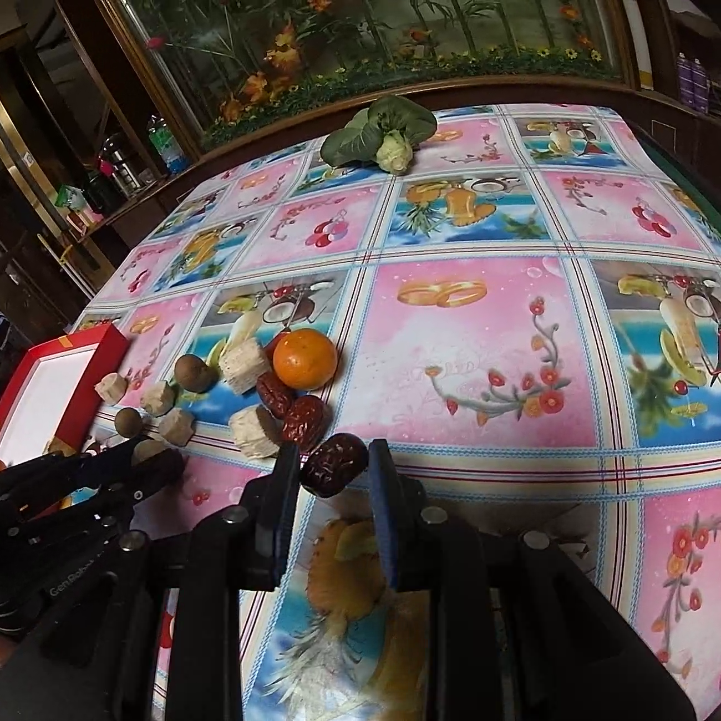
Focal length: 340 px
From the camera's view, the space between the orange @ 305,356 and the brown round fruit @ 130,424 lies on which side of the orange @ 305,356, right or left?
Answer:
left
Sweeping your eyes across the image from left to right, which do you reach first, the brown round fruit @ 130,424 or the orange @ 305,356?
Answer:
the brown round fruit
